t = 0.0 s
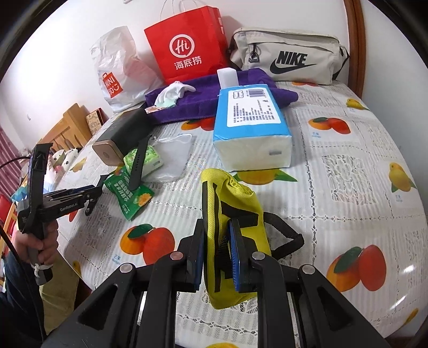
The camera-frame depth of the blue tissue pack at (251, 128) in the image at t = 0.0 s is 6.8 inches.
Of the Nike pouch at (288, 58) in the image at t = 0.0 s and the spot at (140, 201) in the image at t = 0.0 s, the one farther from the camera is the Nike pouch at (288, 58) in the image at t = 0.0 s.
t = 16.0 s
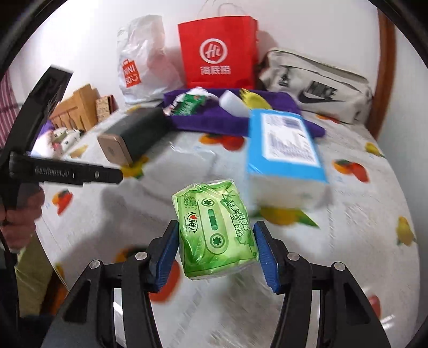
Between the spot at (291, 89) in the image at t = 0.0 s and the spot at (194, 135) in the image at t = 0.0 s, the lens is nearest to the spot at (194, 135) in the image at t = 0.0 s.
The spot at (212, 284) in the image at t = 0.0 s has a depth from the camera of 3.4 inches.
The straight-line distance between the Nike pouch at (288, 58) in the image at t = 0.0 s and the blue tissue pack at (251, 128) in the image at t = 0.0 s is 14.2 inches.
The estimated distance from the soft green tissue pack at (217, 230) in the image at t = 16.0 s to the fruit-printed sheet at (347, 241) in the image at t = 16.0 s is 6.5 inches.
